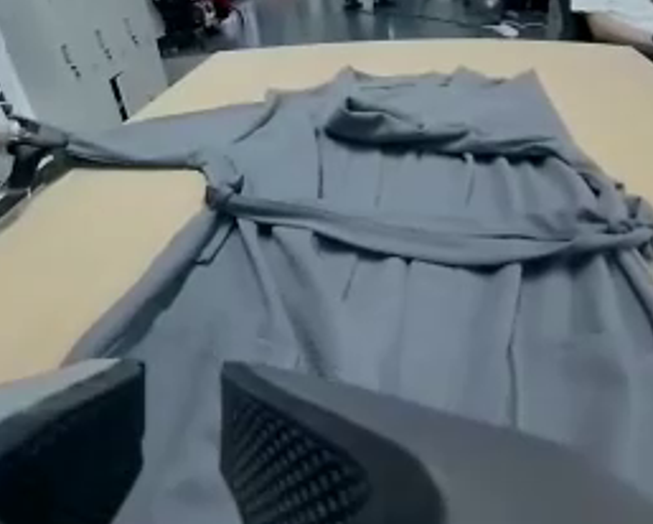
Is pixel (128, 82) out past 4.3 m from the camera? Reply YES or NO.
NO.
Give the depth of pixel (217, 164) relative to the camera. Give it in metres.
0.439 m.
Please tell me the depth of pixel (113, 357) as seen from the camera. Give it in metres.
0.255 m.
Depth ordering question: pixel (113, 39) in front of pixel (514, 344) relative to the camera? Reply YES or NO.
NO.
